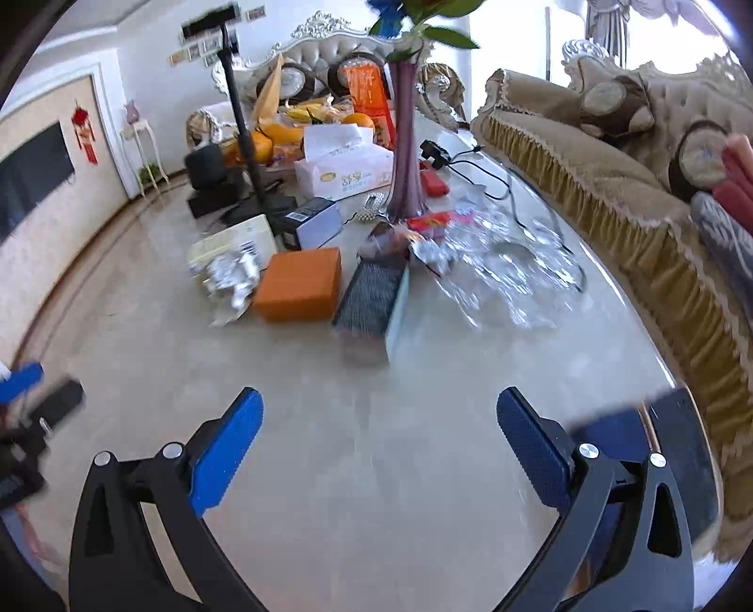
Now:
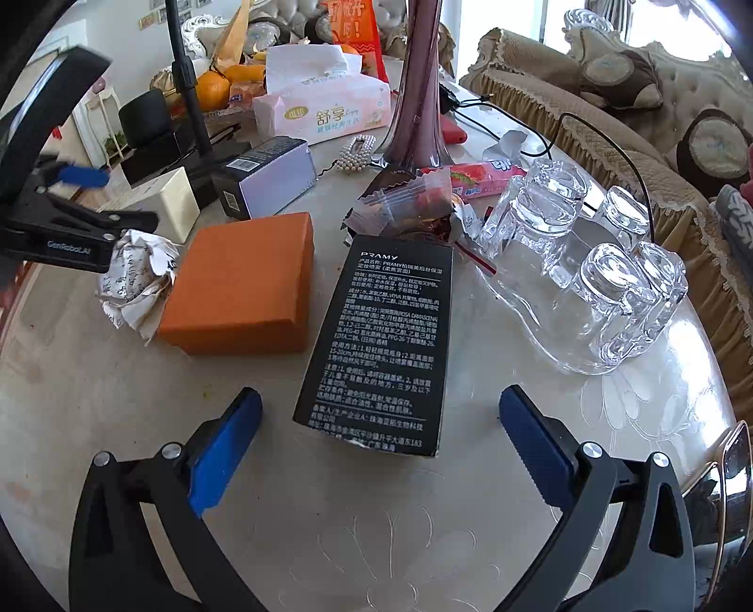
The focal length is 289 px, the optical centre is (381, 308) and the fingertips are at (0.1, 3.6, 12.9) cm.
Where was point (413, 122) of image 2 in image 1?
[403, 188]
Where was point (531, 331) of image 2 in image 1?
[464, 310]
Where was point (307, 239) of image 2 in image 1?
[337, 261]
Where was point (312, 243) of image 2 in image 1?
[340, 263]
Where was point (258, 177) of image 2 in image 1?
[307, 225]
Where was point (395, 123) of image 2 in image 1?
[392, 189]
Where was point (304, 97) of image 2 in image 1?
[332, 166]
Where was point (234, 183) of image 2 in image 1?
[292, 228]
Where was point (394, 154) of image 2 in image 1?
[392, 208]
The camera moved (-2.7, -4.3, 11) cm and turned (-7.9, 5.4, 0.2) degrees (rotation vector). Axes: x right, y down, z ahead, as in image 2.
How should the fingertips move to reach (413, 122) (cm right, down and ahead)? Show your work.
Same point in image 1: (403, 188)
Lens distortion: too large to triangulate
Depth: about 18.1 cm
Right of the camera: about 2.4 cm
Down from the camera: about -13.8 cm
From the fingertips = (right, down, depth) - fingertips = (2.4, -13.8, 18.1) - (0.1, 3.6, 12.9) = (2.3, -17.4, 5.2) cm
Between the fingers? no
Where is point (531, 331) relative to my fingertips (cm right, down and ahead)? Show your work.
Same point in image 1: (464, 310)
Lens distortion: too large to triangulate
Depth: about 13.1 cm
Right of the camera: about 7.5 cm
Down from the camera: about 1.1 cm
From the fingertips = (right, down, depth) - fingertips = (7.5, 1.1, 13.1) - (0.1, 3.6, 12.9) = (7.4, -2.5, 0.2) cm
Between the fingers? no
